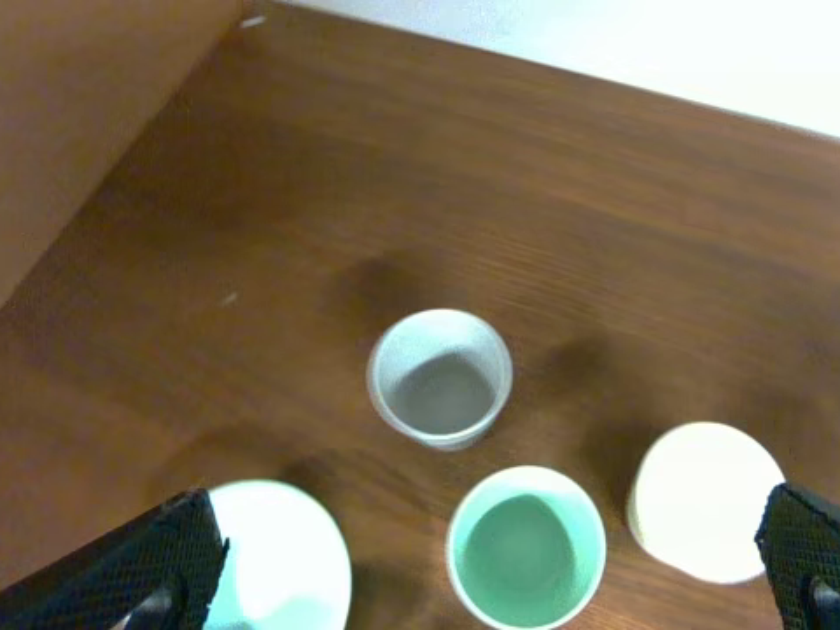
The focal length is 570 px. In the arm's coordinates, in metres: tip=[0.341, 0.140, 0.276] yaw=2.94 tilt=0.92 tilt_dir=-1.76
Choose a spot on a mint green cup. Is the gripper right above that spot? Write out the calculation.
Mint green cup: at (524, 545)
Going straight down, the gripper lands at: (498, 579)
Gap right in the picture ~ 0.016 m
Gap up in the picture ~ 0.020 m
Picture right, in the arm's axes = (cos(yaw), sin(yaw)) = (cos(2.94), sin(2.94)) = (-0.980, 0.200)
Picture up, in the arm's axes = (-sin(yaw), cos(yaw)) = (-0.200, -0.980)
Move = gap right * picture right + gap up * picture up = 0.016 * (-0.980, 0.200) + 0.020 * (-0.200, -0.980) = (-0.020, -0.016) m
Goal = tip + move = (0.341, 0.140) + (-0.020, -0.016) = (0.321, 0.124) m
Distance to move = sqrt((-0.020)**2 + (-0.016)**2) = 0.026 m
Lined up (within 0.02 m)? 0.026 >= 0.02, so no
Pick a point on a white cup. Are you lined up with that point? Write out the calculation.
White cup: at (707, 478)
Going straight down, the gripper lands at: (498, 579)
Gap right in the picture ~ 0.109 m
Gap up in the picture ~ 0.046 m
Picture right, in the arm's axes = (cos(yaw), sin(yaw)) = (cos(2.94), sin(2.94)) = (-0.980, 0.200)
Picture up, in the arm's axes = (-sin(yaw), cos(yaw)) = (-0.200, -0.980)
Move = gap right * picture right + gap up * picture up = 0.109 * (-0.980, 0.200) + 0.046 * (-0.200, -0.980) = (-0.116, -0.023) m
Goal = tip + move = (0.341, 0.140) + (-0.116, -0.023) = (0.225, 0.117) m
Distance to move = sqrt((-0.116)**2 + (-0.023)**2) = 0.118 m
Lined up (within 0.02 m)? 0.118 >= 0.02, so no
